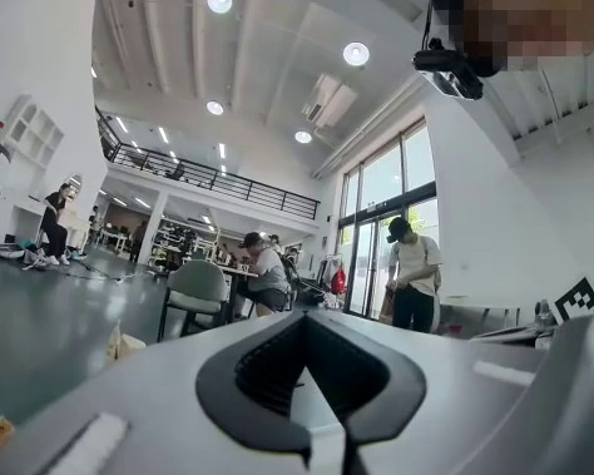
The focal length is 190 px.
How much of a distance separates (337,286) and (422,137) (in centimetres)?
395.0

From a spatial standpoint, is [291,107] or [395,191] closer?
[395,191]

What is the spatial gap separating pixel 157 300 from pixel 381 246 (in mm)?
4308

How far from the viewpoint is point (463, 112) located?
2.094 meters

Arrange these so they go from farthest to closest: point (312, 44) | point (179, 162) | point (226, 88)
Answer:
point (179, 162)
point (226, 88)
point (312, 44)

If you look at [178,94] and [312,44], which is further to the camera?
[178,94]

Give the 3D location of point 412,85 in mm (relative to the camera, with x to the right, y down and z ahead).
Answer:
(2493, -3226, 2915)

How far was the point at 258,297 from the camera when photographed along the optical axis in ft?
6.206

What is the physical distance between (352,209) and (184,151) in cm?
733.2

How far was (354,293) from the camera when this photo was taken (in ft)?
14.870

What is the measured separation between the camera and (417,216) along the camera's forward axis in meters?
3.239

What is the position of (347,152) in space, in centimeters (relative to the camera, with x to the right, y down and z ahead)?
(159.9, -268.5, 548.2)

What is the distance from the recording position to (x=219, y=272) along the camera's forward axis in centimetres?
130.8

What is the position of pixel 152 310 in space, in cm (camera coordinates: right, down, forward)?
(-175.3, 91.5, 195.3)

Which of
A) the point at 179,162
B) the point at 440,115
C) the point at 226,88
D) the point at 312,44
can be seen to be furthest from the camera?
the point at 179,162

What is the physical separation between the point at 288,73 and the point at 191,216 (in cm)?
637.2

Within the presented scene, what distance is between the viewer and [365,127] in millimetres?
4323

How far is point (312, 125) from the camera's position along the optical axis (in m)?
6.074

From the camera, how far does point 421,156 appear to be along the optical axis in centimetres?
330.9

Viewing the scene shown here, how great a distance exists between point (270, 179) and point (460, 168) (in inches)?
229.51

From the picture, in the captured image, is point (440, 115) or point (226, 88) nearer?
point (440, 115)

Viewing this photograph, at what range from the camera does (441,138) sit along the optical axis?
2531 mm

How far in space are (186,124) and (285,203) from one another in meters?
4.781
